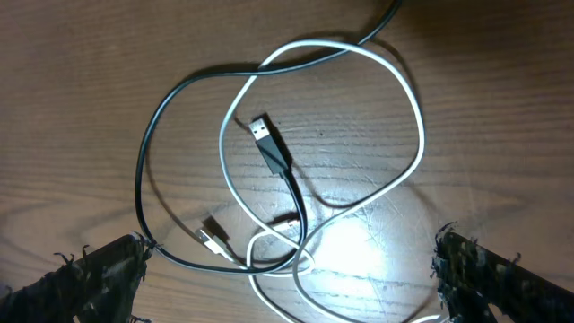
the spot at pixel (537,86)/the spot at pixel (217,225) farther from lens - The spot at pixel (217,225)
the spot at pixel (279,48) or the spot at pixel (186,274) in front - The spot at pixel (279,48)
the spot at pixel (373,56) camera range - 16.4 cm
camera depth of the spot at pixel (552,17) - 14.6 cm
the spot at pixel (151,61) z-depth - 21.0 cm
straight-line distance the spot at pixel (537,86) to the spot at pixel (186,274) - 28.8 cm
